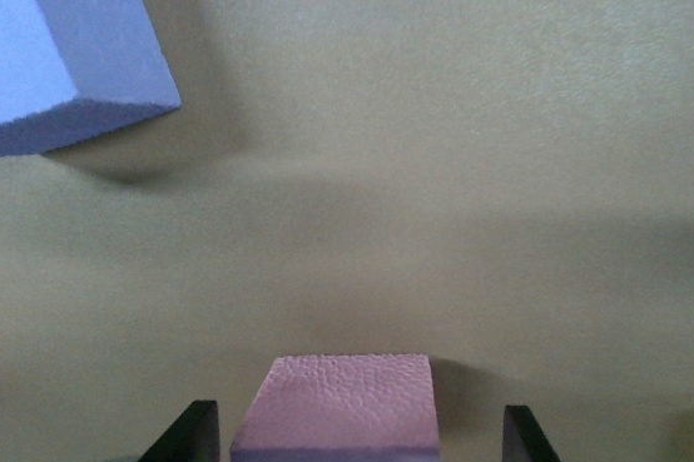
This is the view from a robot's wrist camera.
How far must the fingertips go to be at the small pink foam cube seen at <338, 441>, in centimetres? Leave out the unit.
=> 3.6
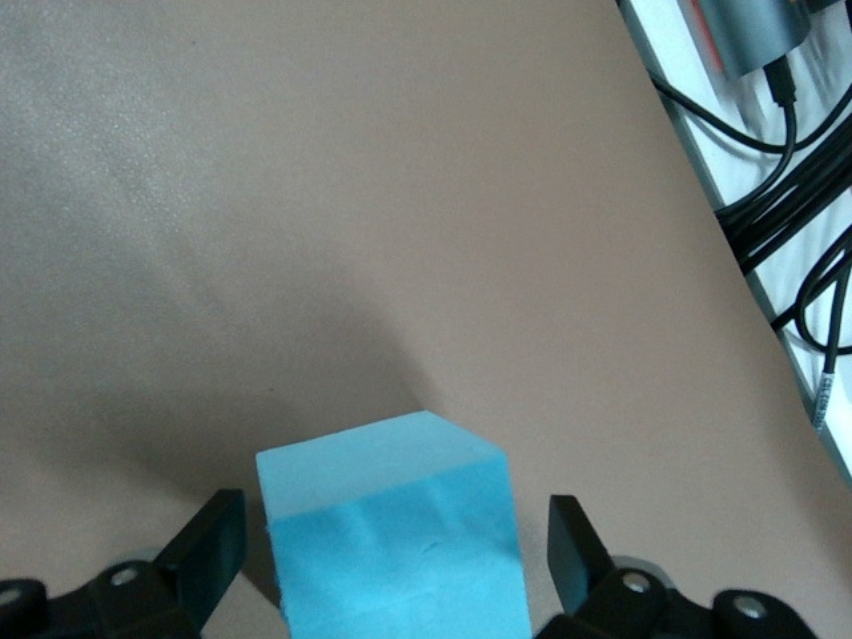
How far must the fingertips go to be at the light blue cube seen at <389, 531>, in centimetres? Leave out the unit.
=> 4.5
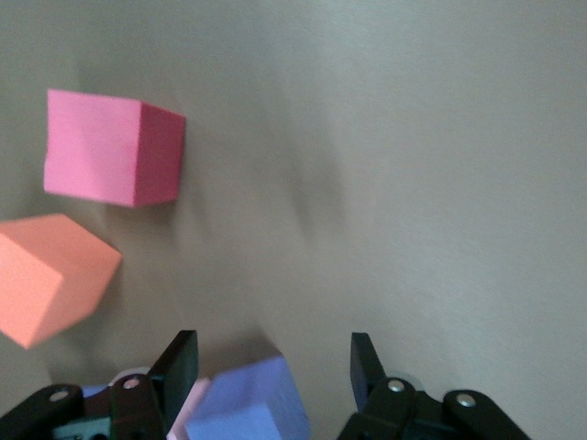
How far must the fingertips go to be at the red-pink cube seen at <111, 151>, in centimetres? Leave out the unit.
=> 14.6
